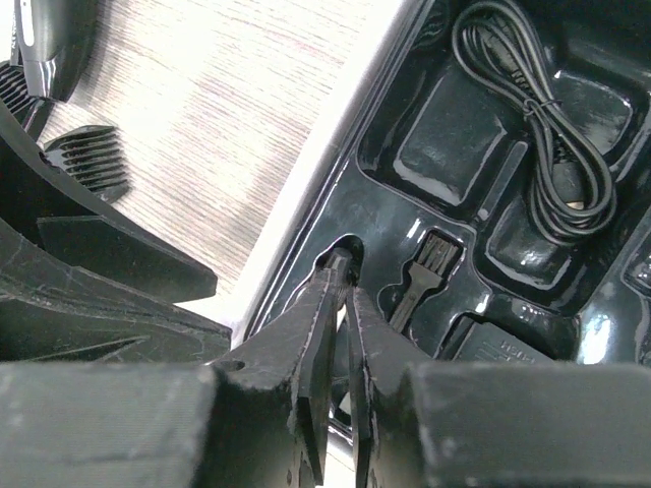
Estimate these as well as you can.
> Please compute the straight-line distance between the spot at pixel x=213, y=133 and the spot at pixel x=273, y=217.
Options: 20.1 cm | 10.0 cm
10.0 cm
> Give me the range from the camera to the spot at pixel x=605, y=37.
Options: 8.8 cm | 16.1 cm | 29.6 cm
16.1 cm
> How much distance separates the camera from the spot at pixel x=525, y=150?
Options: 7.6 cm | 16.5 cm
16.5 cm
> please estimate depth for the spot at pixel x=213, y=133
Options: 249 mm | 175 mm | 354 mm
249 mm
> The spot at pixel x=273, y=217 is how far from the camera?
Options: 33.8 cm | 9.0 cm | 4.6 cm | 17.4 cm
17.4 cm
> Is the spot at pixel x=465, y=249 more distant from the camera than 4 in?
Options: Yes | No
Yes
